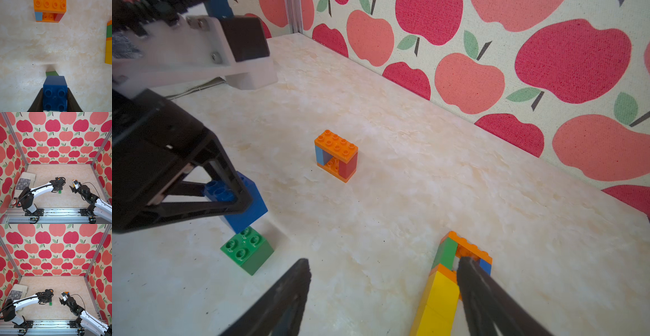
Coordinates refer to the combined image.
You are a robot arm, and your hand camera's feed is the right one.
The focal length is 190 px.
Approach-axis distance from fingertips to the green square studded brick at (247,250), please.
about 77 mm
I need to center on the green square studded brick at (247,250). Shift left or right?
left
